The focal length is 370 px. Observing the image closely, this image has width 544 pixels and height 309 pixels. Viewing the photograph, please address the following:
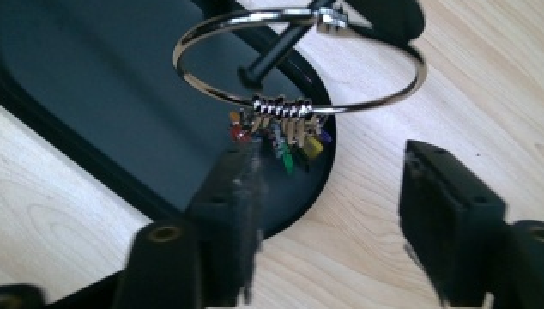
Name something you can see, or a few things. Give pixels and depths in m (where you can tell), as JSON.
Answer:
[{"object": "ring", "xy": [222, 24]}, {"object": "peg", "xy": [277, 54], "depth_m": 0.103}]

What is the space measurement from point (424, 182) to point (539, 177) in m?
0.274

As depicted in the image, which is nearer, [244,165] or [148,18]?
[244,165]

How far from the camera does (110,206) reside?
0.938 feet

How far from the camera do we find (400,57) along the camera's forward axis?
295 mm

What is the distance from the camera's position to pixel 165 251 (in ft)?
0.226

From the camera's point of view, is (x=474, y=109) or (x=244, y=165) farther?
(x=474, y=109)

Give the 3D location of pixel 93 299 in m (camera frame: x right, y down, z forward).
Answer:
(-0.032, 0.026, 0.070)

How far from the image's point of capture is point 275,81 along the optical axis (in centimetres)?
28.8

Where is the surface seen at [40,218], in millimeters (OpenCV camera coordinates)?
(-169, 47, 285)

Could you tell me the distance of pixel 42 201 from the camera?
0.938 feet

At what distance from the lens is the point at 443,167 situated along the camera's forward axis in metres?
0.086

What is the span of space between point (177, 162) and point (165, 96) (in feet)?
0.165

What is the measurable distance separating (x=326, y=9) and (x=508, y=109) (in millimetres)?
262

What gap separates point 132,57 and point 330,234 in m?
0.202

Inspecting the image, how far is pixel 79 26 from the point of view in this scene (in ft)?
0.955

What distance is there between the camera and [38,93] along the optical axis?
0.288 m
